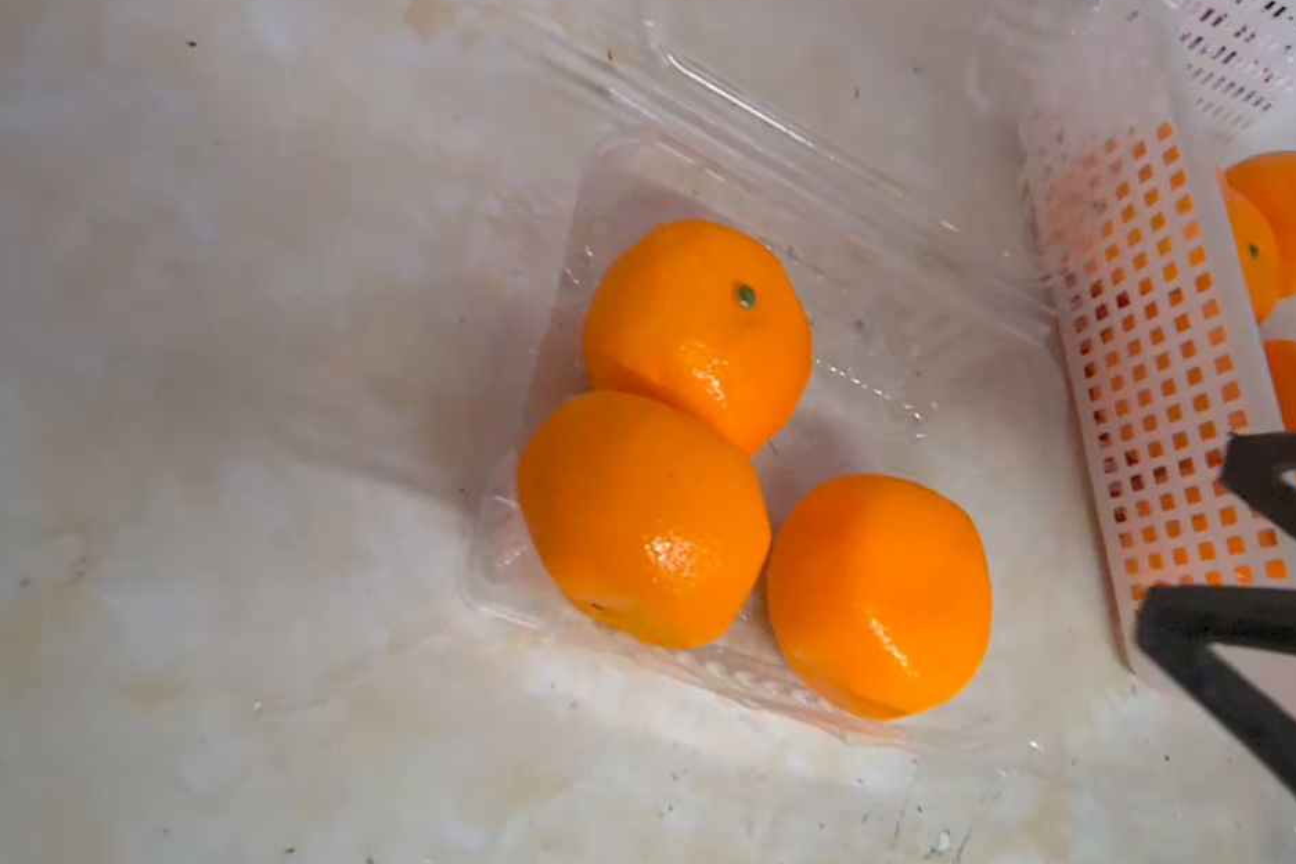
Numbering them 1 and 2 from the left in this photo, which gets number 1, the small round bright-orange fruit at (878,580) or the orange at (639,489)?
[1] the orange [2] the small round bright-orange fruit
1
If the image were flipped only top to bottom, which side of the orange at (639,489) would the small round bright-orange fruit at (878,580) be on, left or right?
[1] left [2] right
2
